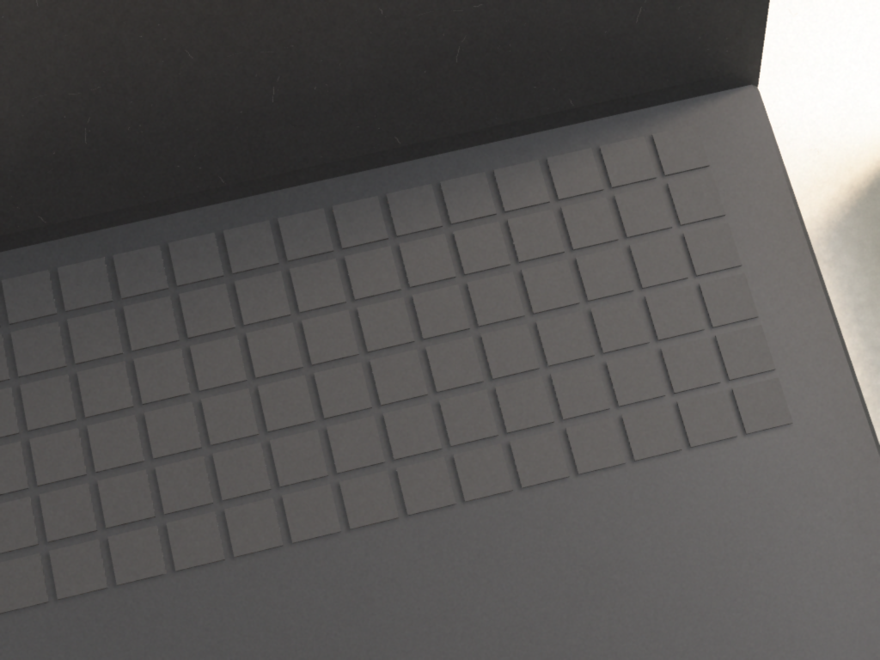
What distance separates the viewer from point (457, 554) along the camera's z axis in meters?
0.552

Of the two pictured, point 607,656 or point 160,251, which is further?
point 160,251

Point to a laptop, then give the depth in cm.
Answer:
[417, 339], 57.6 cm

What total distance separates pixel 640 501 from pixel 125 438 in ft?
0.553

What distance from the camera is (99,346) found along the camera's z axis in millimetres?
573

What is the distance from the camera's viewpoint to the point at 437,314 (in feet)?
1.895

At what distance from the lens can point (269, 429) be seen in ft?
1.851

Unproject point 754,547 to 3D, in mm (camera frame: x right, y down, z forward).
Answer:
(101, 70, 553)

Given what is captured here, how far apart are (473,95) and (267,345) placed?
0.108 meters

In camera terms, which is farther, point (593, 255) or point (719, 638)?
point (593, 255)

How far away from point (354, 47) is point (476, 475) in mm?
143

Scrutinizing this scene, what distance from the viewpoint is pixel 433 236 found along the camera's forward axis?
58.7cm

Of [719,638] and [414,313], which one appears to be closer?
[719,638]

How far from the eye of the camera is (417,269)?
1.912ft

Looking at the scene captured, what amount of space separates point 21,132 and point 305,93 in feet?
0.296

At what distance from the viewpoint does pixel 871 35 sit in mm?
627

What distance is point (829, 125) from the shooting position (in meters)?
0.615

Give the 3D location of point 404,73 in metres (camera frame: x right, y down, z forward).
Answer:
(-0.012, -0.083, 0.560)
